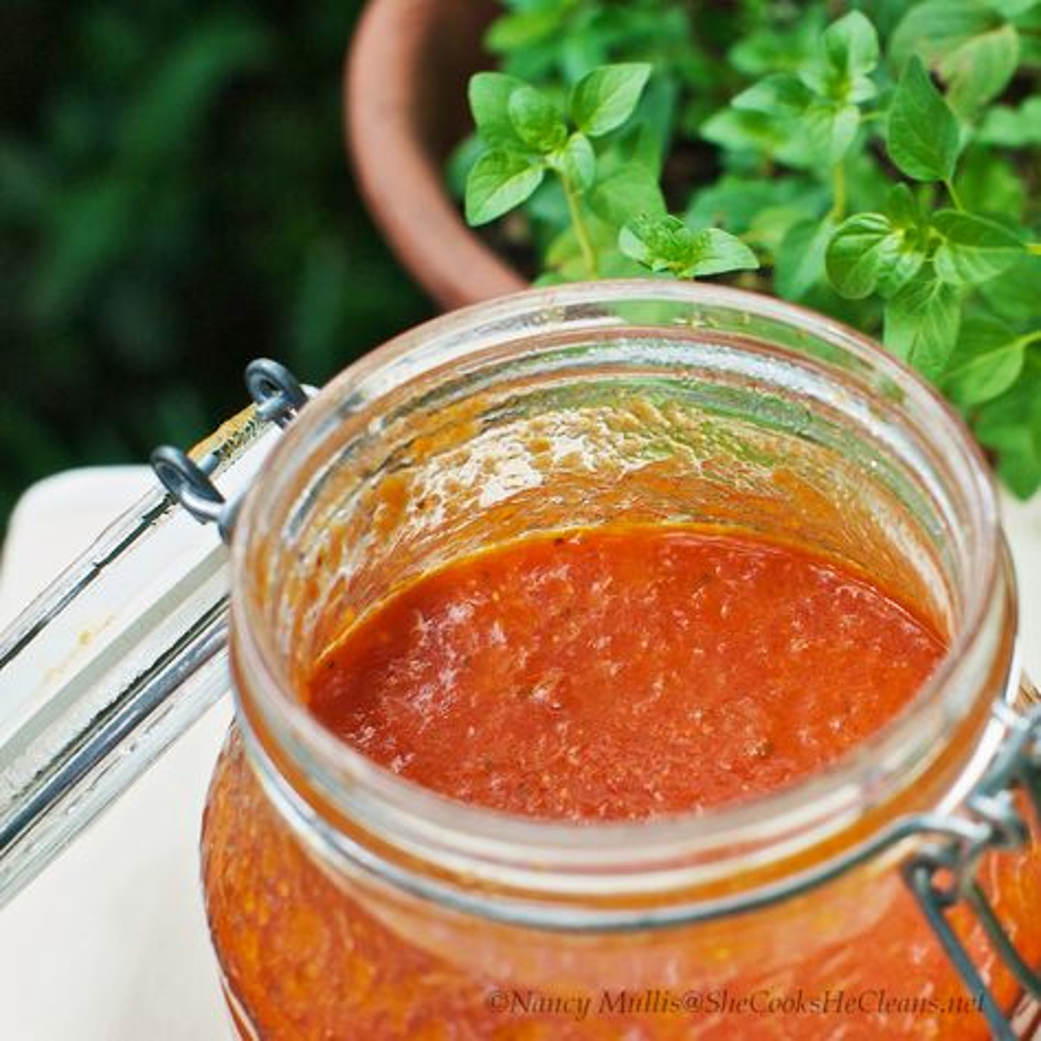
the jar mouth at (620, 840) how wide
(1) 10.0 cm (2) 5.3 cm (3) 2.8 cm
(1) 10.0 cm
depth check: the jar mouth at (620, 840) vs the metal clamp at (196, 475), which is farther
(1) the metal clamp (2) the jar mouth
(1) the metal clamp
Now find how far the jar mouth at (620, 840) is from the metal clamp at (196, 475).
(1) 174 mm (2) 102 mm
(2) 102 mm
